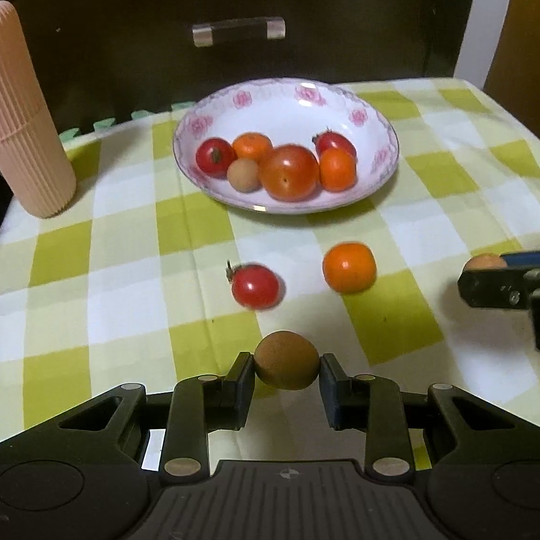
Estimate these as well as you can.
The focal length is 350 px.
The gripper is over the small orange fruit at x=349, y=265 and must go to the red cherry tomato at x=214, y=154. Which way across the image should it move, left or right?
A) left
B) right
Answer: A
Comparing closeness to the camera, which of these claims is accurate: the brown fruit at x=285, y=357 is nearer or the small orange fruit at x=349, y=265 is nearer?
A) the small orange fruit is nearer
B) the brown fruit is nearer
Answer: B
